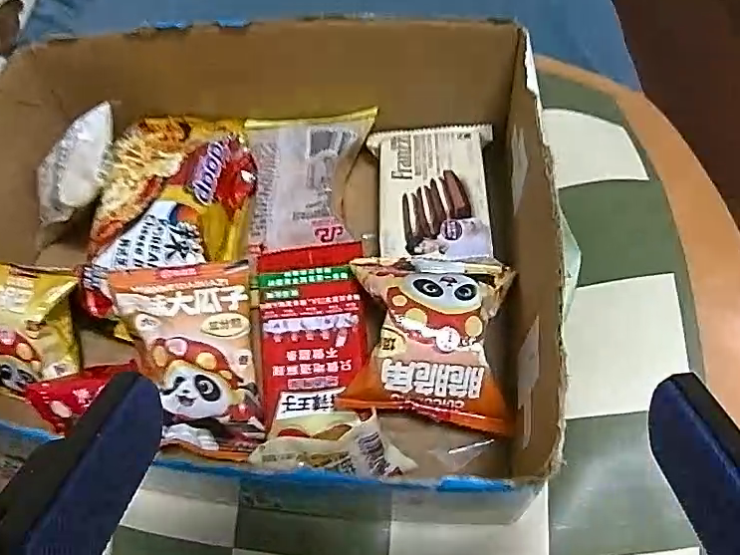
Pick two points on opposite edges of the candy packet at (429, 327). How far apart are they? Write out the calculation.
Actual size ≈ 7.2 cm
Opposite edges: (425, 417), (432, 271)
Size in pixels = √((432 - 425)² + (417 - 271)²) = 146 px
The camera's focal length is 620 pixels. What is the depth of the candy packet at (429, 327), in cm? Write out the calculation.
Depth = focal length × actual size / size in pixels = 620 × 7.2 / 146 = 30.6 cm
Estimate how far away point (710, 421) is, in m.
0.091
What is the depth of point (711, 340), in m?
0.294
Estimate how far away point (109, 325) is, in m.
0.327
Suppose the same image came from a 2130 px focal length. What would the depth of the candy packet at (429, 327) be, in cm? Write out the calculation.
Depth = focal length × actual size / size in pixels = 2130 × 7.2 / 146 = 105.0 cm
